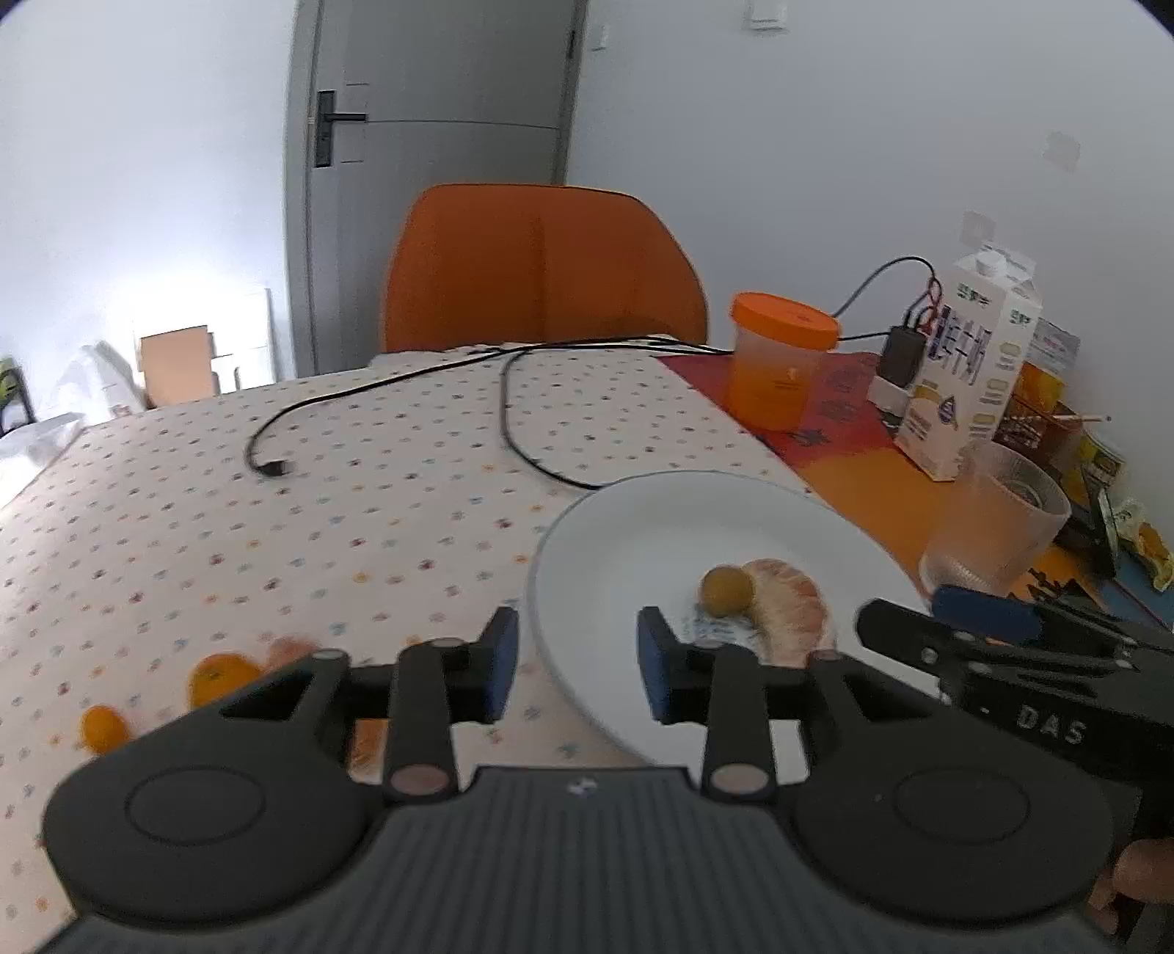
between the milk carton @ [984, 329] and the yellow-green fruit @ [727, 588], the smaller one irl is the yellow-green fruit.
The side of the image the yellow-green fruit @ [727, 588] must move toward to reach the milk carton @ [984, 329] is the right.
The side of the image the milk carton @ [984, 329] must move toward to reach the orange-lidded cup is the left.
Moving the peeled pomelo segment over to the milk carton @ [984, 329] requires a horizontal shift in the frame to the right.
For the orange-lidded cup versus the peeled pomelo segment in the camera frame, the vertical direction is up.
